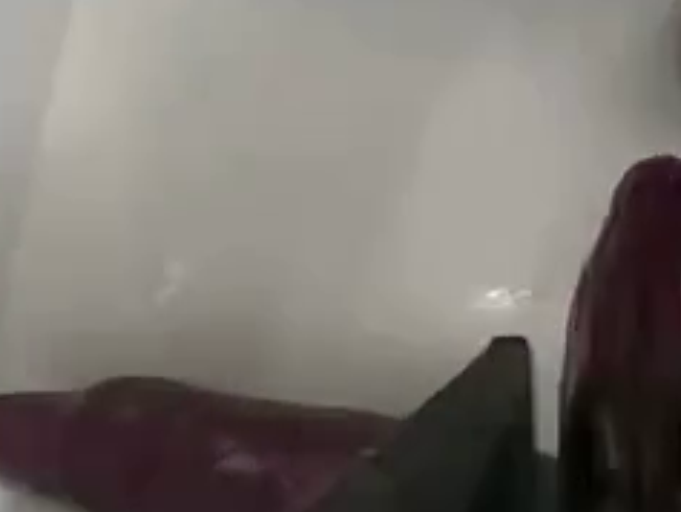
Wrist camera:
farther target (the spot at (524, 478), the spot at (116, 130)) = The spot at (116, 130)
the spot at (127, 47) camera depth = 16.3 centimetres
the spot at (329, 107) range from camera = 15.5 centimetres
